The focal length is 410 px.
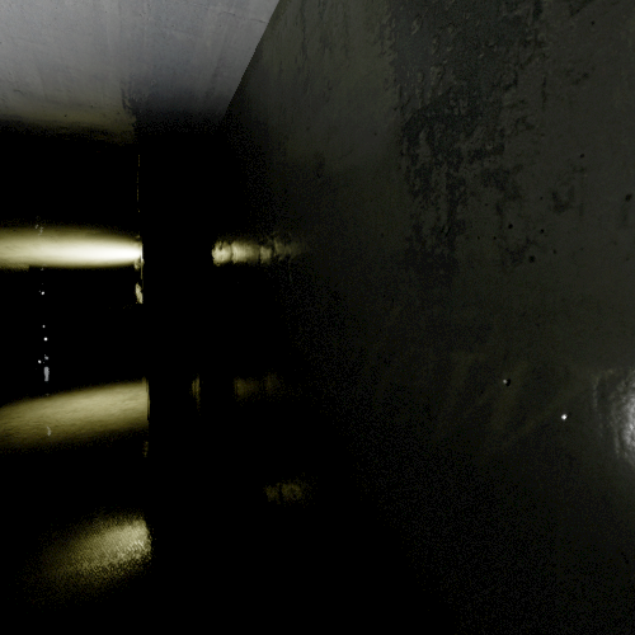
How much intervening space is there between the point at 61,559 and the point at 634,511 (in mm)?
4368

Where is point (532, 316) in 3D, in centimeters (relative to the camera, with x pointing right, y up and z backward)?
(41, 0, -76)

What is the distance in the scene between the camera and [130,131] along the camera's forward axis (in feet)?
10.4

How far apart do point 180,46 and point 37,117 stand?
57.7 inches

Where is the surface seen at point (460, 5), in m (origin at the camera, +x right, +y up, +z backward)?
(0.32, 0.69, -0.85)

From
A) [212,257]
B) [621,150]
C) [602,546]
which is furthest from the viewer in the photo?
[212,257]

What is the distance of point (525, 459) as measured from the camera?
0.80 metres

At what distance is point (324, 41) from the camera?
1436 millimetres

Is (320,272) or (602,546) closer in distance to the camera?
(602,546)

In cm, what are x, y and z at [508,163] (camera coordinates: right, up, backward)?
(38, 31, -78)

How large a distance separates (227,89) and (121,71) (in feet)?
2.06

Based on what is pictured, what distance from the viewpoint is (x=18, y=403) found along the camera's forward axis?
1037cm

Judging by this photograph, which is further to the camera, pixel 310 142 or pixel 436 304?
pixel 310 142

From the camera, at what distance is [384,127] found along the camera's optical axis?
114cm

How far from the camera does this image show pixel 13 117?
288cm

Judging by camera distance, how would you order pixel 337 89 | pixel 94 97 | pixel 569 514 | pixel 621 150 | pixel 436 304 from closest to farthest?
pixel 621 150, pixel 569 514, pixel 436 304, pixel 337 89, pixel 94 97

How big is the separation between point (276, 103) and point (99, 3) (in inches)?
35.9

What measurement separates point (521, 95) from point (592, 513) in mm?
755

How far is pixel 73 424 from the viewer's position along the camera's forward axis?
8.00 m

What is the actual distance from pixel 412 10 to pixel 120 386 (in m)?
12.6

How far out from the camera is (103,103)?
274 centimetres

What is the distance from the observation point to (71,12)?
1.88m

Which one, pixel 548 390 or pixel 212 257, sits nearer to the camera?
pixel 548 390
